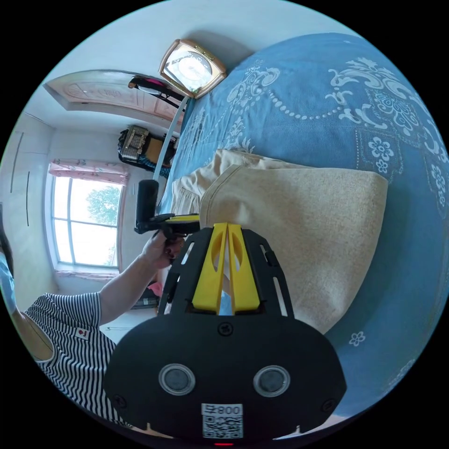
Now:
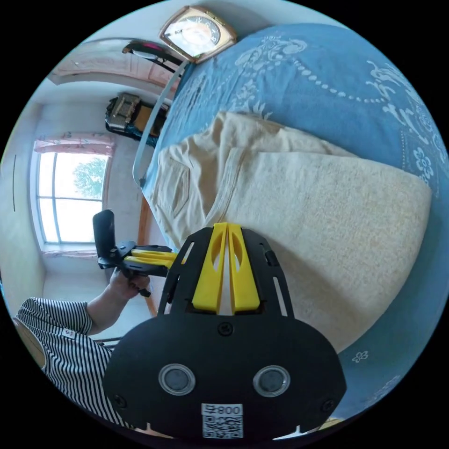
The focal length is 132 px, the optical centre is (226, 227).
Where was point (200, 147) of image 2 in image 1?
[206, 178]
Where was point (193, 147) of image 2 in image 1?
[200, 178]
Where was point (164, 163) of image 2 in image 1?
[177, 192]
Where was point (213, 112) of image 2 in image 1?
[213, 148]
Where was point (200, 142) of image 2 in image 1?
[206, 174]
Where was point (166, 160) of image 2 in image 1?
[179, 190]
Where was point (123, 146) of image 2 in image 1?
[136, 176]
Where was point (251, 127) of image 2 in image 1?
[240, 160]
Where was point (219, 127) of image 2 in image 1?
[218, 162]
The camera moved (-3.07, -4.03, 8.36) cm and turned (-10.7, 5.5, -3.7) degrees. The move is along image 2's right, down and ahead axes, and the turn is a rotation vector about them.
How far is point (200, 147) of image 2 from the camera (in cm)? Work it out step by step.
Same point in image 1: (206, 178)
Lens distortion: too large to triangulate
Estimated depth ≈ 33.7 cm
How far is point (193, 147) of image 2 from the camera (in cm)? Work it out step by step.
Same point in image 1: (200, 178)
Lens distortion: too large to triangulate
Estimated depth ≈ 35.4 cm
